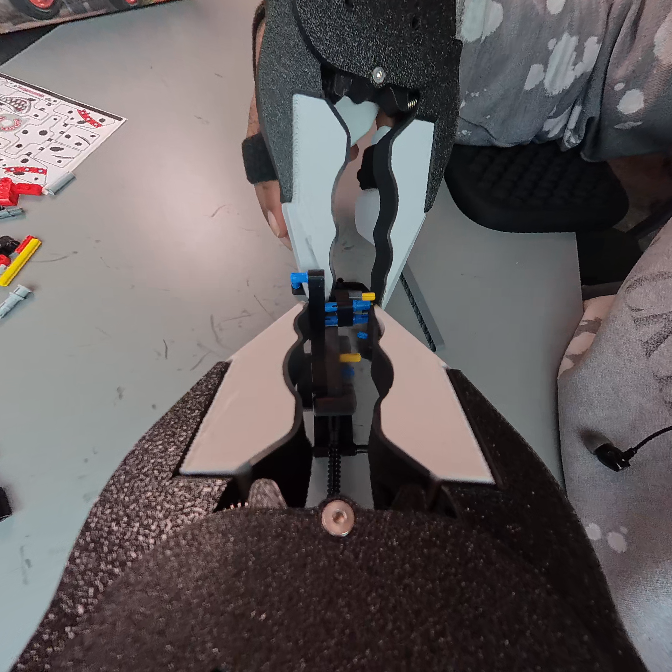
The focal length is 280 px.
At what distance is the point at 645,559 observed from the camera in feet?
0.45

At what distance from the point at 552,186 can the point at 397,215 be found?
225 mm

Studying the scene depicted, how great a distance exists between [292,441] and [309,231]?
10.0 centimetres

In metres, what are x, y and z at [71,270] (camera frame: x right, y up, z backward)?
(-0.189, 0.047, -0.201)

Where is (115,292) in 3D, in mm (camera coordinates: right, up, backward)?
(-156, 31, -199)

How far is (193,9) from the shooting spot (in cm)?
34.9

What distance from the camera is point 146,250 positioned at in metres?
0.21

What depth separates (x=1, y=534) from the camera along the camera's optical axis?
14.2 centimetres

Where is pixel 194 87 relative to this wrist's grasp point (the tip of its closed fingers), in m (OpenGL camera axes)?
(-0.148, 0.245, -0.142)

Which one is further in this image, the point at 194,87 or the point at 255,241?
the point at 194,87

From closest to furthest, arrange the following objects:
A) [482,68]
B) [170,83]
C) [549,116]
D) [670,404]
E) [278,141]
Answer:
[278,141] < [670,404] < [482,68] < [549,116] < [170,83]

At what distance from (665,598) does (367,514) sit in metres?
0.19

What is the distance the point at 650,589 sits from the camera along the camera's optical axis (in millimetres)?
133

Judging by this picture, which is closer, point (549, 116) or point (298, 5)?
point (298, 5)

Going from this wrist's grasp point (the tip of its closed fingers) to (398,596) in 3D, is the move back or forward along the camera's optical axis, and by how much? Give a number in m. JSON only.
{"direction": "back", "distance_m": 0.110}

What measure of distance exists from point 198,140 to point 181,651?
0.34m

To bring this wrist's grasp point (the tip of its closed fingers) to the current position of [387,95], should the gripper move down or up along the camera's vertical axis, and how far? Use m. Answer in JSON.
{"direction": "up", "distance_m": 0.097}

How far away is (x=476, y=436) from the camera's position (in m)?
0.07

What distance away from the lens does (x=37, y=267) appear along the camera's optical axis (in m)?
0.20

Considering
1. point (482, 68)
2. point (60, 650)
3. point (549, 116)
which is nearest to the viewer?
point (60, 650)

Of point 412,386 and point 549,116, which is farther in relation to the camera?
point 549,116

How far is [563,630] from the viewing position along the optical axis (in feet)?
0.13

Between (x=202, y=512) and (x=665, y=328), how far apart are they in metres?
0.25

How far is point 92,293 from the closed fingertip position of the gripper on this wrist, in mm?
176

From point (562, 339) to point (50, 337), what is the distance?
1.213 ft

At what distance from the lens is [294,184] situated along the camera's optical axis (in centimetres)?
12.6

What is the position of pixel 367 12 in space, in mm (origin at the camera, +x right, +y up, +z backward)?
(12, 126, -110)
